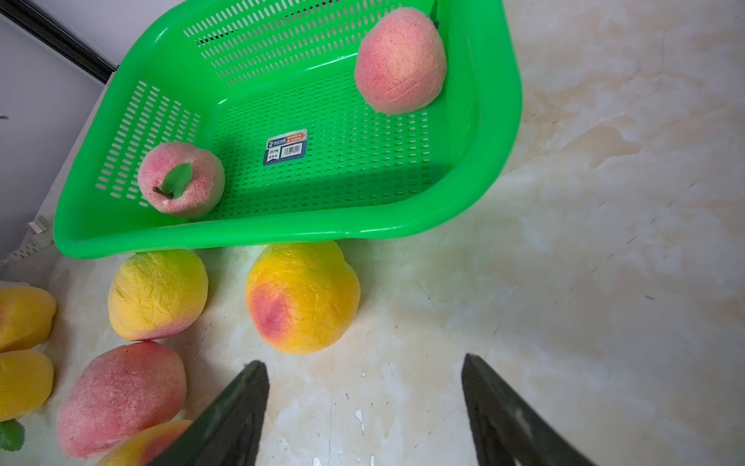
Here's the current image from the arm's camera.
Cutting the print down the middle and keeping only the left piece, would you still have most of the green basket at (236, 73)?

Yes

In photo terms, if a rope tied to the green basket at (236, 73) is pulled leftwards, does the green basket at (236, 73) move away from the centre or toward the centre?

Away from the centre

